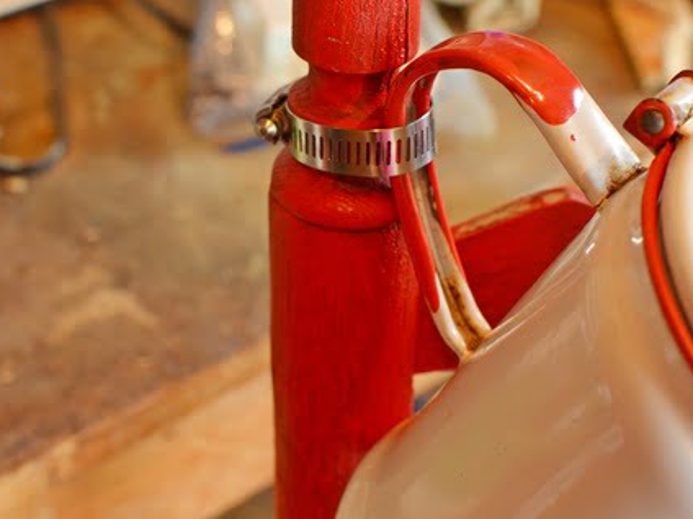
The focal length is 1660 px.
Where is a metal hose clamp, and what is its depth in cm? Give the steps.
Pixel: (348, 142)
Edges: (255, 126), (433, 157)
Size in the image = √((433 - 255)² + (157 - 126)²) = 181 px
Real size ≈ 4.9 cm
Distance from the camera = focal length × real size / size in the image = 1660 × 4.9 / 181 = 44.9 cm
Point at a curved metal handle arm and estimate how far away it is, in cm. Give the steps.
Pixel: (551, 118)
Edges: (430, 310), (548, 49)
Size in the image = √((548 - 430)² + (310 - 49)²) = 286 px
Real size ≈ 7.2 cm
Distance from the camera = focal length × real size / size in the image = 1660 × 7.2 / 286 = 41.8 cm
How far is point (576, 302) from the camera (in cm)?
39.5
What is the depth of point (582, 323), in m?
0.389
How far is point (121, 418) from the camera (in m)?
0.617
